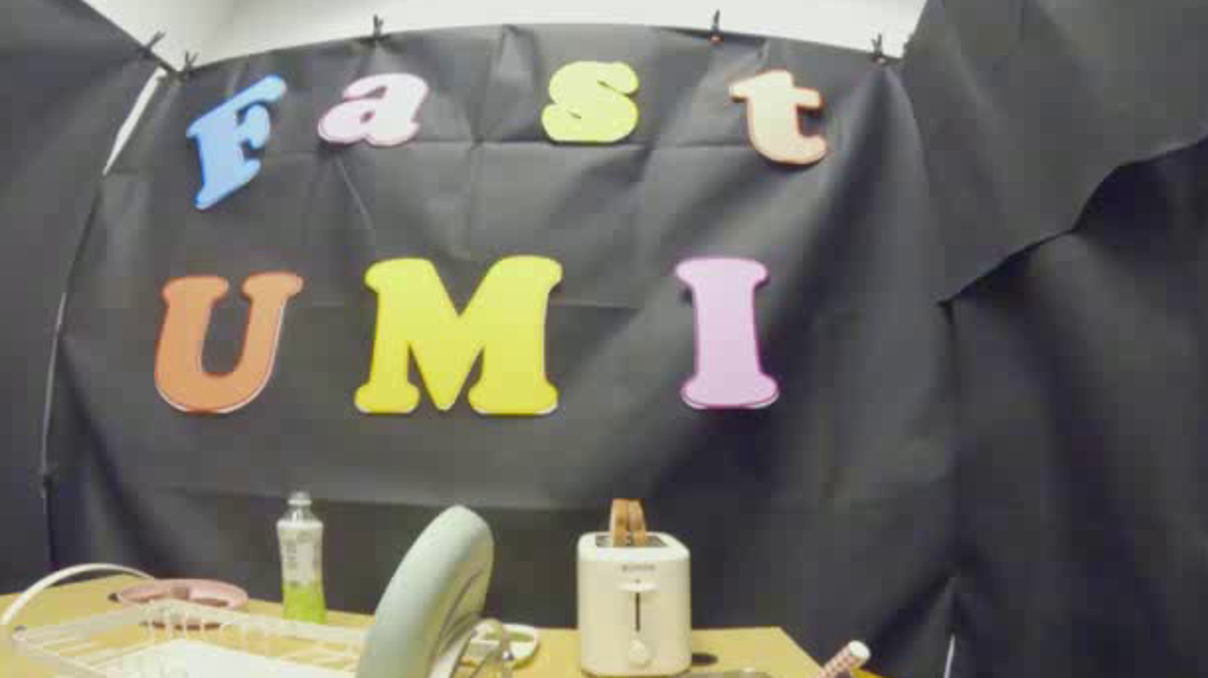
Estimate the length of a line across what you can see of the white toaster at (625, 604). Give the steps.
Physical span ~ 11.7 cm
Opposite edges: (578, 604), (689, 604)
Apparent span = 689 - 578 = 111 px
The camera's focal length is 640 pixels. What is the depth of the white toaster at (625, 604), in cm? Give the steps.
Depth = focal length * physical span / apparent span = 640 * 11.7 / 111 = 67.5 cm
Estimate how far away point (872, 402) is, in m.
1.063
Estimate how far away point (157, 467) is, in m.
0.884
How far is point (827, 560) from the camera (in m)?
1.030
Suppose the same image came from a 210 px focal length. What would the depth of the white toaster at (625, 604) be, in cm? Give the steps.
Depth = focal length * physical span / apparent span = 210 * 11.7 / 111 = 22.1 cm
